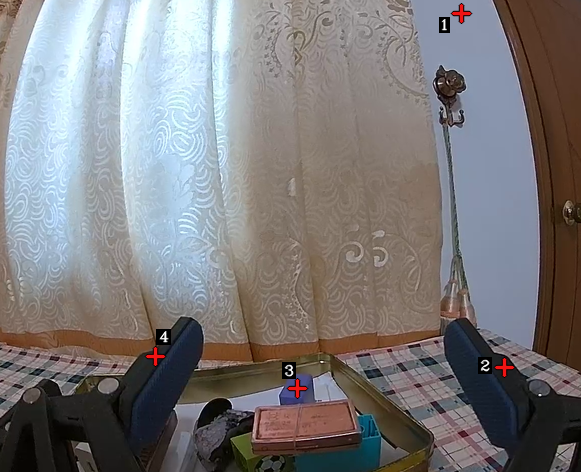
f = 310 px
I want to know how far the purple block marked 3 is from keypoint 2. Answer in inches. About 7.7 inches, straight-line.
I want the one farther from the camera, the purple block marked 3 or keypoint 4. Looks like the purple block marked 3.
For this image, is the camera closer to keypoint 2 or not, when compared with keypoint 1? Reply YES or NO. YES.
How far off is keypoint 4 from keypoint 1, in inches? 32.8 inches or so.
